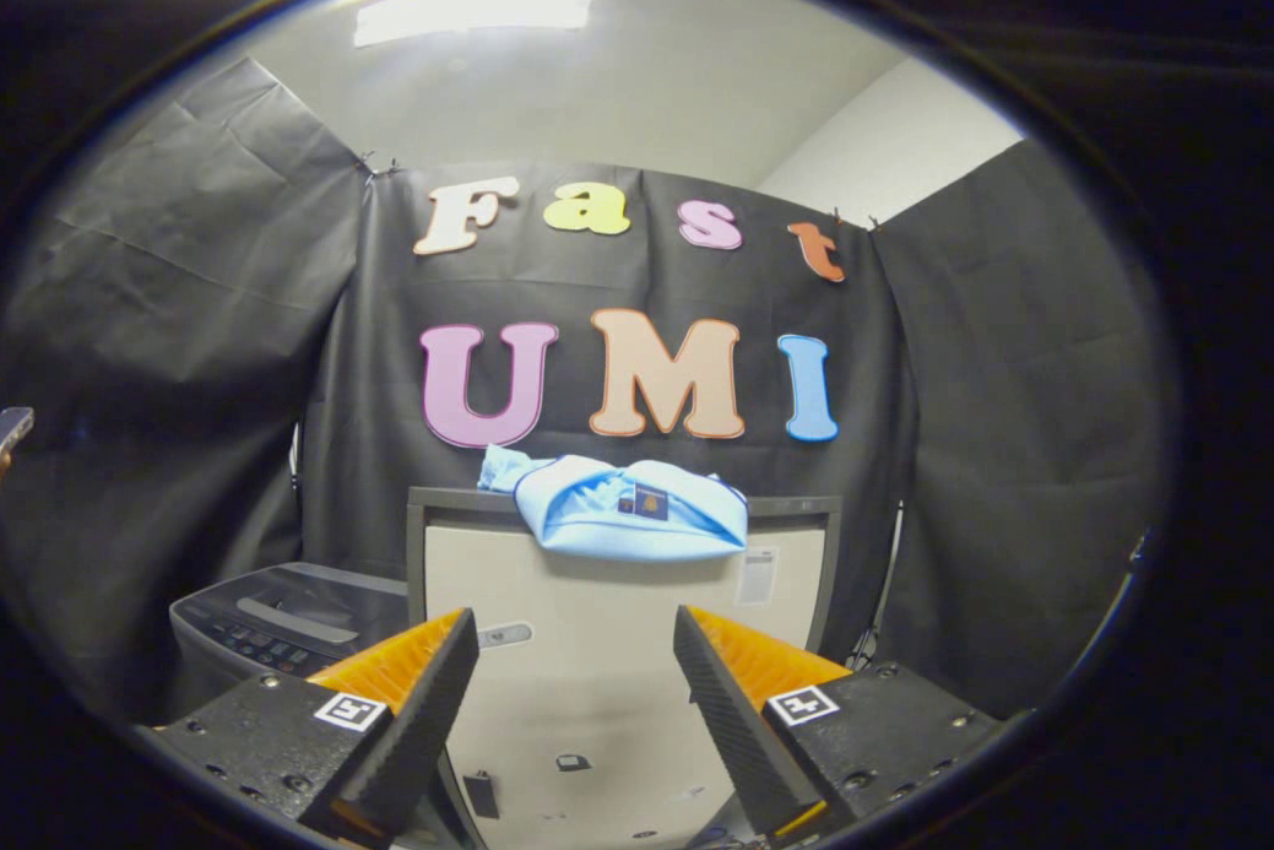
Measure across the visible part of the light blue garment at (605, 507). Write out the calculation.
True size ≈ 17.1 cm
Edges: (515, 499), (746, 521)
Apparent size = √((746 − 515)² + (521 − 499)²) = 232 px
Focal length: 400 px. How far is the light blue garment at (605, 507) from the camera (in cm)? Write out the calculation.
Distance = focal length × true size ÷ apparent size = 400 × 17.1 ÷ 232 = 29.5 cm
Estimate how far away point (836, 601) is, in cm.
83.0
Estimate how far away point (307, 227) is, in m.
0.659
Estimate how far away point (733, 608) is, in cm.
29.8
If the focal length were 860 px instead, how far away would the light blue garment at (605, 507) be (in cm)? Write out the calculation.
Distance = focal length × true size ÷ apparent size = 860 × 17.1 ÷ 232 = 63.4 cm
